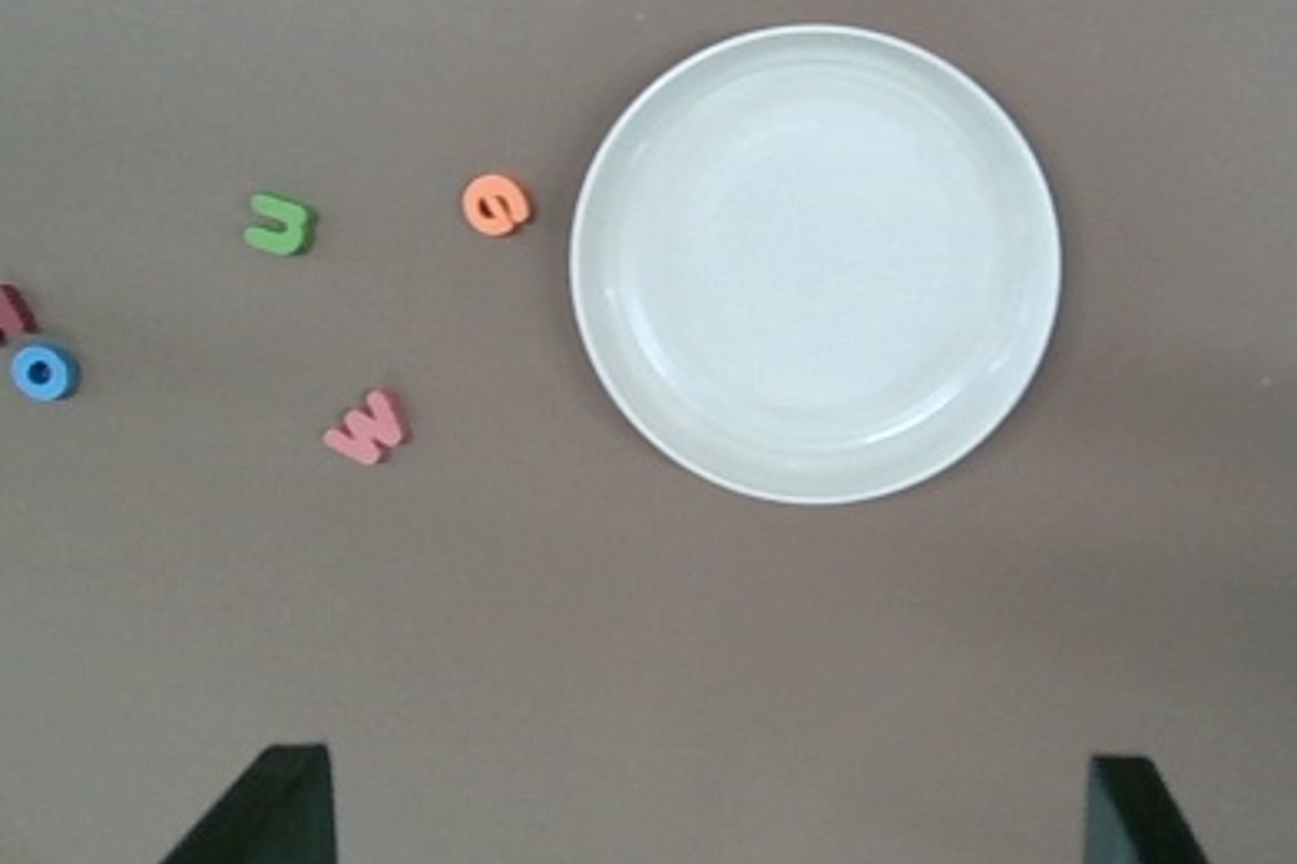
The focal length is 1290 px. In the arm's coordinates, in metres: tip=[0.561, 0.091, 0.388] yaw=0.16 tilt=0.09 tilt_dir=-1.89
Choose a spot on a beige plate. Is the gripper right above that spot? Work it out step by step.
Beige plate: pixel (815, 263)
Going straight down, the gripper lands at: (810, 276)
Gap right in the image ≈ 0.002 m
Gap up in the image ≈ 0.005 m
Image right, in the arm's axes = (cos(yaw), sin(yaw)) = (cos(0.16), sin(0.16)) = (0.987, 0.159)
Image up, in the arm's axes = (-sin(yaw), cos(yaw)) = (-0.159, 0.987)
Move = gap right × image right + gap up × image up = 0.002 × (0.987, 0.159) + 0.005 × (-0.159, 0.987) = (0.001, 0.005) m
Goal = tip + move = (0.561, 0.091) + (0.001, 0.005) = (0.562, 0.096) m
Length of the move = √(0.001² + 0.005²) = 0.005 m
Lined up (within 0.02 m)? 0.005 < 0.02, so yes
